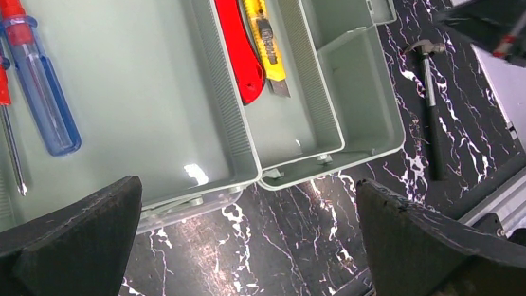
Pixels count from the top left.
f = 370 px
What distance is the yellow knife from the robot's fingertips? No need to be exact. ~28cm
